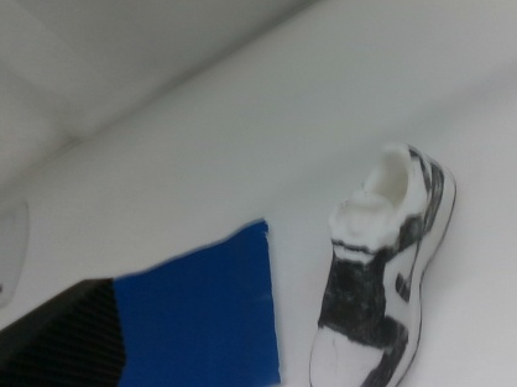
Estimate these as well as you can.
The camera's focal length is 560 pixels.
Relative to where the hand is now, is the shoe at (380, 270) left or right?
Should be right.
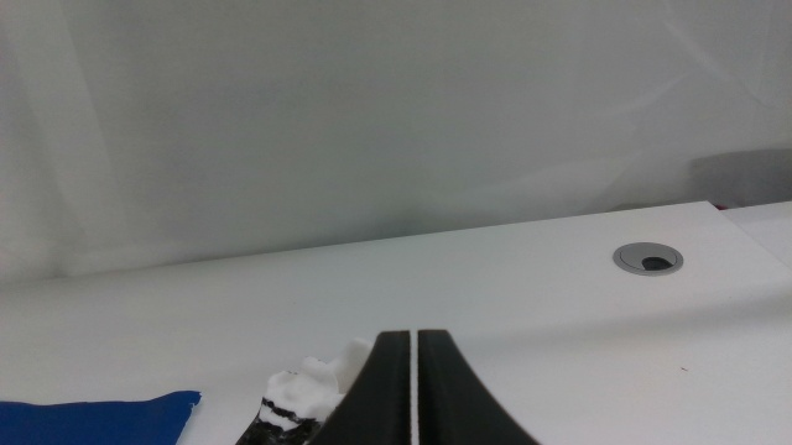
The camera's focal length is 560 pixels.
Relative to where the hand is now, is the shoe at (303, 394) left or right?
Should be left.
